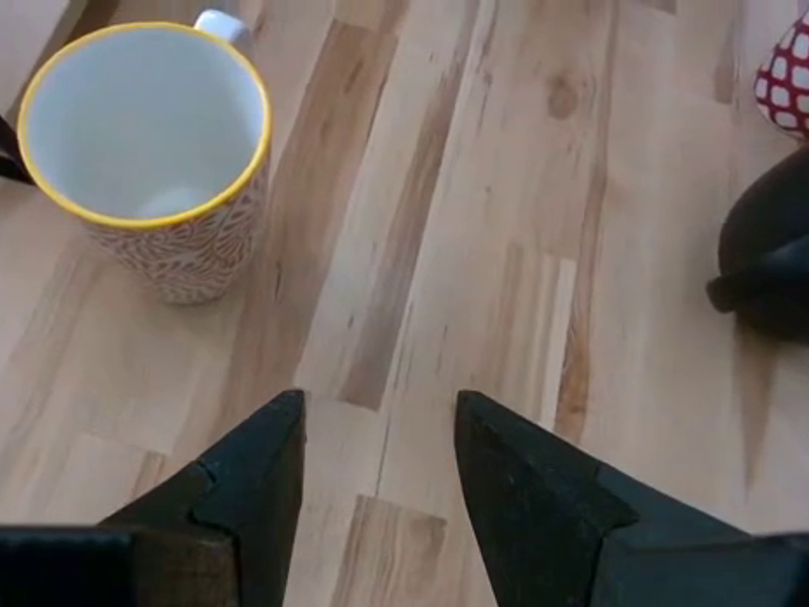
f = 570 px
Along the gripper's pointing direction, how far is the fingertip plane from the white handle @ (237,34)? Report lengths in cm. 15.2 cm
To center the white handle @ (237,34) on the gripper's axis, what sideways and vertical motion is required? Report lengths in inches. left 2.0 in and up 3.4 in
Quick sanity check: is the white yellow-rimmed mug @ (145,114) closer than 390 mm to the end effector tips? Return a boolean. true
